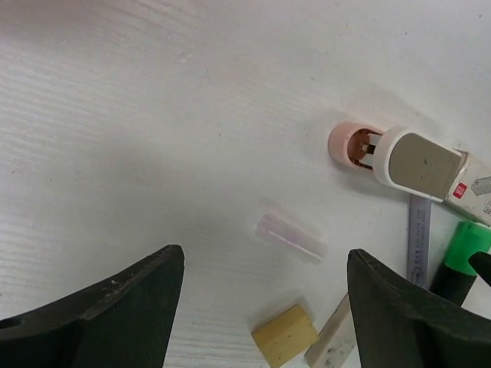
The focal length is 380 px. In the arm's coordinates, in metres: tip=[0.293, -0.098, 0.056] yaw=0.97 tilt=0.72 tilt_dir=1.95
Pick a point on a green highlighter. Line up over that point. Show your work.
Green highlighter: at (454, 277)
Spot straight below the gripper: (229, 224)
Gap right in the picture ~ 0.147 m
Gap up in the picture ~ -0.054 m
Picture right, in the arm's axes = (cos(yaw), sin(yaw)) = (cos(0.97), sin(0.97)) = (0.565, 0.825)
Picture up, in the arm's axes = (-sin(yaw), cos(yaw)) = (-0.825, 0.565)
Move = gap right * picture right + gap up * picture up = 0.147 * (0.565, 0.825) + (-0.054) * (-0.825, 0.565) = (0.128, 0.091) m
Target = tip + move = (0.293, -0.098) + (0.128, 0.091) = (0.421, -0.007) m
Distance to move = sqrt(0.128**2 + 0.091**2) = 0.157 m
Lined up before the move (within 0.02 m)? 0.157 >= 0.02, so no
